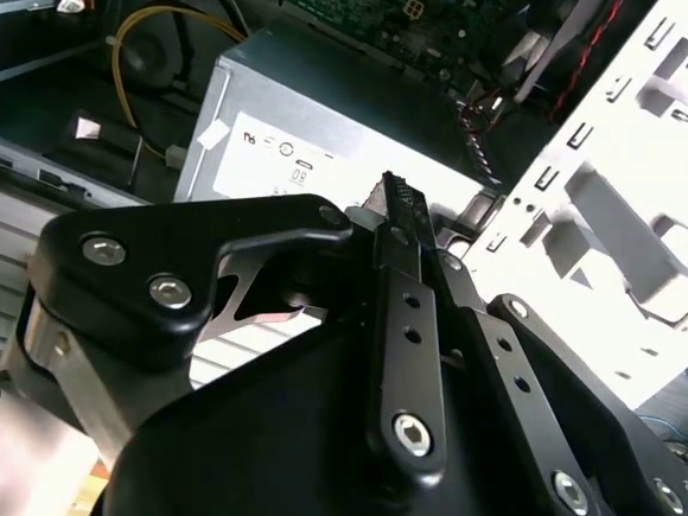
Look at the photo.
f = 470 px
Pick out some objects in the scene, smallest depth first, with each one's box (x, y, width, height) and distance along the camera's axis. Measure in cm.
- silver power supply unit: [176, 20, 323, 199]; 20.5 cm
- yellow cable: [112, 5, 134, 155]; 28.6 cm

